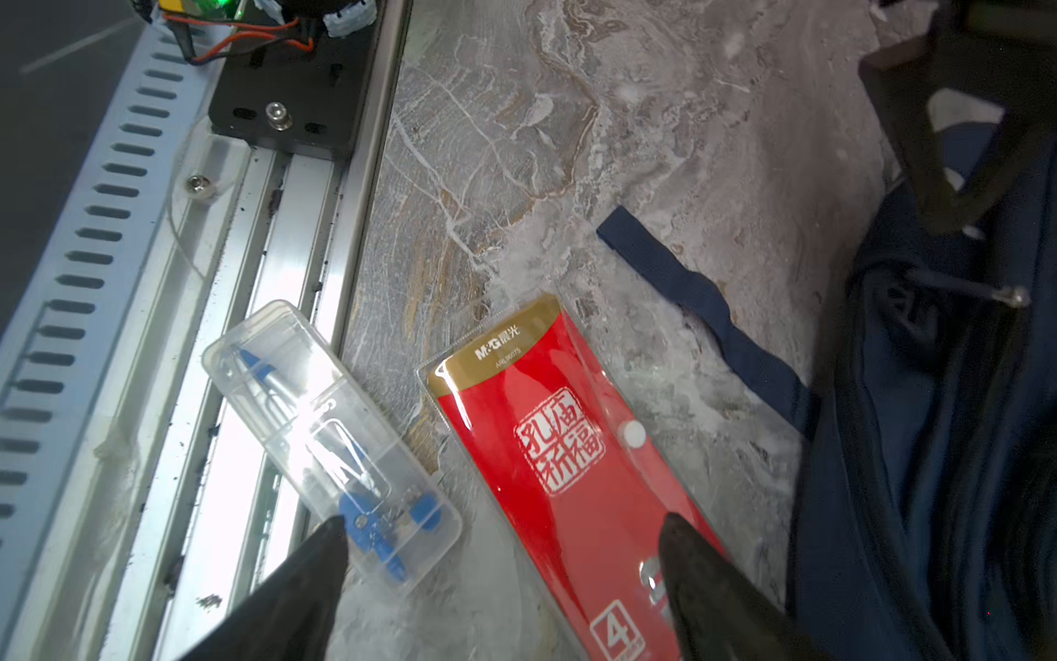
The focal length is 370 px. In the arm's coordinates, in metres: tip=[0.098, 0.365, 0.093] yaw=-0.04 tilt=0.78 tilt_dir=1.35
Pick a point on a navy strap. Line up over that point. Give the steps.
Navy strap: pixel (772, 379)
Going straight down, the gripper lands at: (468, 493)
Offset right in the picture ≈ 0.176 m
Offset up in the picture ≈ 0.054 m
Picture right, in the arm's axes = (cos(yaw), sin(yaw)) = (cos(-0.04), sin(-0.04)) = (0.999, -0.040)
Picture up, in the arm's axes = (-sin(yaw), cos(yaw)) = (0.040, 0.999)
Move = offset right × picture right + offset up × picture up = 0.176 × (0.999, -0.040) + 0.054 × (0.040, 0.999) = (0.178, 0.047) m
New position = tip + move = (0.098, 0.365) + (0.178, 0.047) = (0.276, 0.412) m
Distance to move = √(0.178² + 0.047²) = 0.184 m
Lined up already (within 0.02 m)? 0.184 ≥ 0.02, so no
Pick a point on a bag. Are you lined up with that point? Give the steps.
Bag: pixel (926, 531)
Going straight down, the gripper lands at: (468, 493)
Offset right in the picture ≈ 0.193 m
Offset up in the picture ≈ -0.013 m
Picture right, in the arm's axes = (cos(yaw), sin(yaw)) = (cos(-0.04), sin(-0.04)) = (0.999, -0.040)
Picture up, in the arm's axes = (-sin(yaw), cos(yaw)) = (0.040, 0.999)
Move = offset right × picture right + offset up × picture up = 0.193 × (0.999, -0.040) + (-0.013) × (0.040, 0.999) = (0.192, -0.021) m
New position = tip + move = (0.098, 0.365) + (0.192, -0.021) = (0.290, 0.344) m
Distance to move = √(0.192² + (-0.021)²) = 0.193 m
Lined up (within 0.02 m)? 0.193 ≥ 0.02, so no
